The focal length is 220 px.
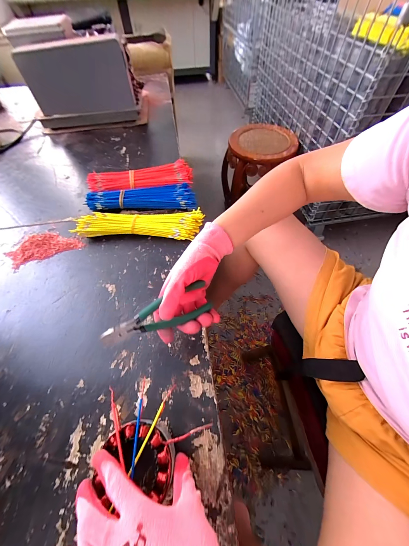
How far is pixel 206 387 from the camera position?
31.1cm

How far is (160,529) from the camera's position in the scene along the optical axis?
0.18 meters

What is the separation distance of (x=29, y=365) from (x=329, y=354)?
48.4 centimetres

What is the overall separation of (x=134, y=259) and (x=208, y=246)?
0.21 metres

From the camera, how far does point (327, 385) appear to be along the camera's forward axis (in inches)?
13.98

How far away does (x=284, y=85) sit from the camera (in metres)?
1.03

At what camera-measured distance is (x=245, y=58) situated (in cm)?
151.1

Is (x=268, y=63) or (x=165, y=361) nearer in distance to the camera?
(x=165, y=361)

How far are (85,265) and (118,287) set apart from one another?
9.4 cm

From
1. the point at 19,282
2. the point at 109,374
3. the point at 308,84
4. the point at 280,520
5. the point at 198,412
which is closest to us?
the point at 198,412

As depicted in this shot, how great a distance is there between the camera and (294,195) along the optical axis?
0.33 meters

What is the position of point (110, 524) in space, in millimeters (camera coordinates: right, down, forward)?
(-82, 220, 191)

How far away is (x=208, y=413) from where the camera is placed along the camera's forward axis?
29.4cm

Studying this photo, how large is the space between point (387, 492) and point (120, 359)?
1.298ft

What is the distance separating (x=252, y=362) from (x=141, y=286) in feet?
2.04

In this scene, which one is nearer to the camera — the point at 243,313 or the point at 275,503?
the point at 275,503

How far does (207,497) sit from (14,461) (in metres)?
0.25

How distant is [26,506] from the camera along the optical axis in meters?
0.26

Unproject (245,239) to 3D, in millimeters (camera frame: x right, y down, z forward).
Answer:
(63, -52, 337)

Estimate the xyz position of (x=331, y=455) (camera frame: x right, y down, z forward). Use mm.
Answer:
(211, 301, 361)

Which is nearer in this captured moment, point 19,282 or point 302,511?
point 19,282

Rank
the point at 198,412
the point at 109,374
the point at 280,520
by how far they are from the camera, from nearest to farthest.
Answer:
the point at 198,412
the point at 109,374
the point at 280,520

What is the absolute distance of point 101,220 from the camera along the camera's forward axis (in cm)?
46.0
